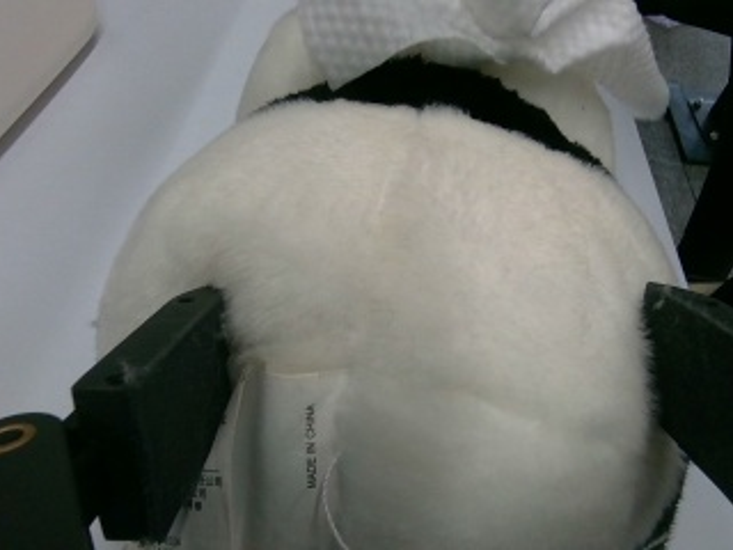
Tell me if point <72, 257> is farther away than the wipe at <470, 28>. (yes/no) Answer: Yes.
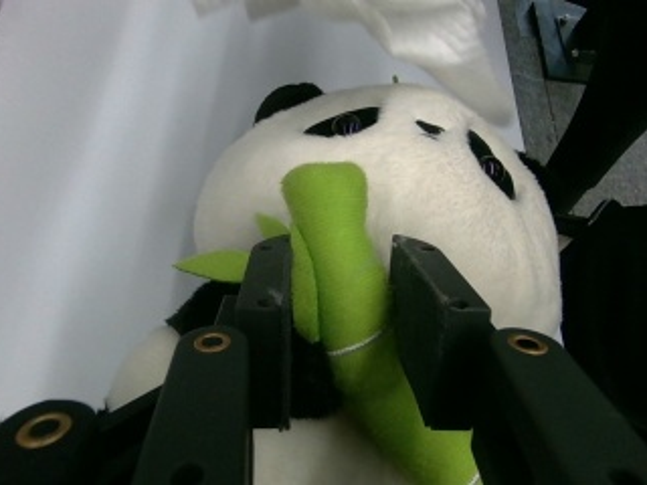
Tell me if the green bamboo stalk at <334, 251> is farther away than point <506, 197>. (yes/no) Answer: No.
